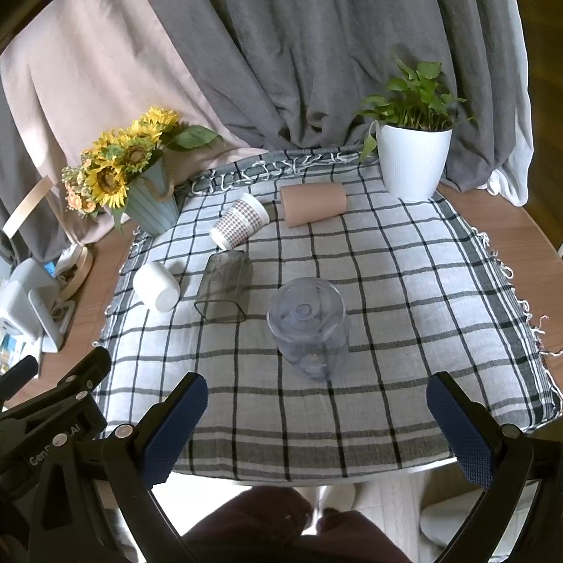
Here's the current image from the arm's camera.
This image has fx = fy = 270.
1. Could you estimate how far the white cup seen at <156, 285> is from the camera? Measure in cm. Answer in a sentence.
The white cup seen at <156, 285> has a depth from the camera of 35.4 cm.
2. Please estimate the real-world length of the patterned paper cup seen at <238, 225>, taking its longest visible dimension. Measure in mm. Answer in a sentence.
From one end to the other, the patterned paper cup seen at <238, 225> is roughly 103 mm.
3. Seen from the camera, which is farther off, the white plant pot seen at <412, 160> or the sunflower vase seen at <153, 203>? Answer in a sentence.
Comparing the white plant pot seen at <412, 160> with the sunflower vase seen at <153, 203>, the object at greater depth is the sunflower vase.
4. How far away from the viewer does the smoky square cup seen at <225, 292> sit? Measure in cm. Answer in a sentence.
The smoky square cup seen at <225, 292> sits 36.8 cm from the camera.
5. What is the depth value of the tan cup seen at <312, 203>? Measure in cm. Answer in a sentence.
Measured from the camera, the tan cup seen at <312, 203> is 42.0 cm away.
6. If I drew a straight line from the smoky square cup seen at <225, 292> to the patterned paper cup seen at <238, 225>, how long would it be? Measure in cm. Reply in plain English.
Straight-line distance, the smoky square cup seen at <225, 292> to the patterned paper cup seen at <238, 225>: 12.4 cm.
